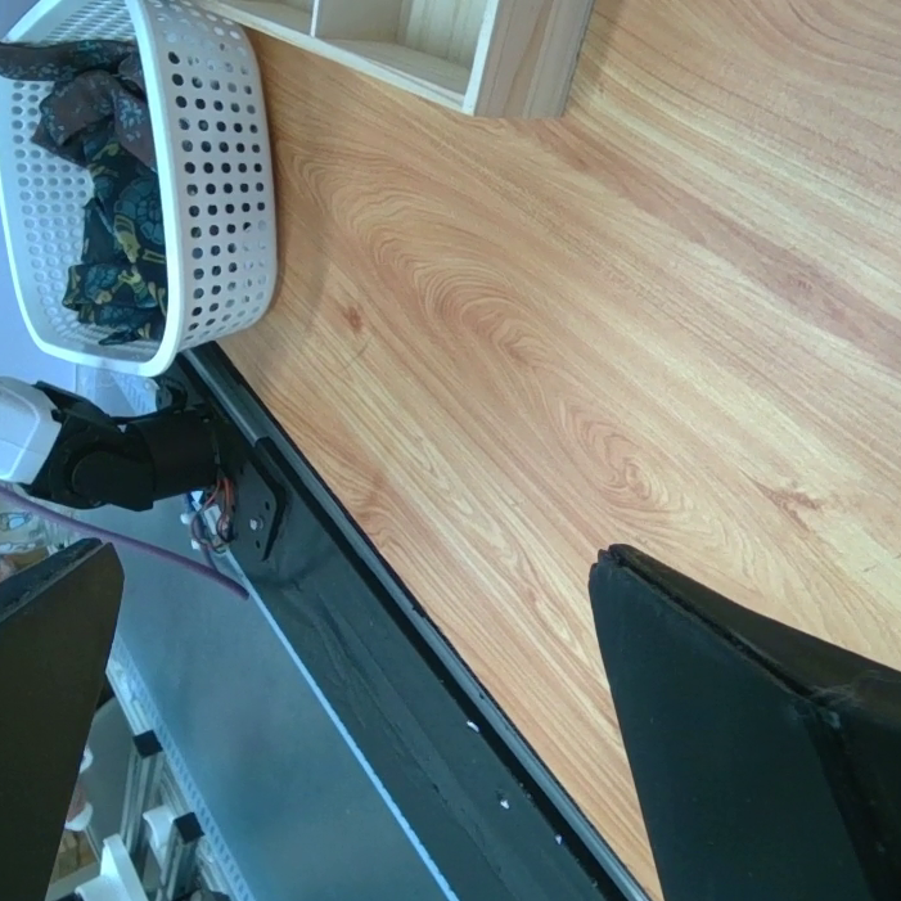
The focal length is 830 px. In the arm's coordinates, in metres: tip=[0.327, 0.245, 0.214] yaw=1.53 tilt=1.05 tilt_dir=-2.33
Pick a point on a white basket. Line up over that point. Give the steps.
White basket: at (212, 143)
Going straight down, the gripper lands at: (855, 407)
Error right in the image ≈ -0.340 m
Error up in the image ≈ 0.104 m
Image right, in the arm's axes = (cos(yaw), sin(yaw)) = (cos(1.53), sin(1.53)) = (0.041, 0.999)
Image up, in the arm's axes = (-sin(yaw), cos(yaw)) = (-0.999, 0.041)
Move = error right × image right + error up × image up = -0.340 × (0.041, 0.999) + 0.104 × (-0.999, 0.041) = (-0.118, -0.335) m
New position = tip + move = (0.327, 0.245) + (-0.118, -0.335) = (0.209, -0.090) m
Distance to move = √((-0.118)² + (-0.335)²) = 0.355 m
Lined up already (within 0.02 m)? 0.355 ≥ 0.02, so no
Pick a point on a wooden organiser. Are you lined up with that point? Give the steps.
Wooden organiser: at (486, 46)
Going straight down, the gripper lands at: (855, 407)
Error right in the image ≈ -0.119 m
Error up in the image ≈ 0.118 m
Image right, in the arm's axes = (cos(yaw), sin(yaw)) = (cos(1.53), sin(1.53)) = (0.041, 0.999)
Image up, in the arm's axes = (-sin(yaw), cos(yaw)) = (-0.999, 0.041)
Move = error right × image right + error up × image up = -0.119 × (0.041, 0.999) + 0.118 × (-0.999, 0.041) = (-0.123, -0.114) m
New position = tip + move = (0.327, 0.245) + (-0.123, -0.114) = (0.204, 0.131) m
Distance to move = √((-0.123)² + (-0.114)²) = 0.168 m
Lined up (within 0.02 m)? 0.168 ≥ 0.02, so no
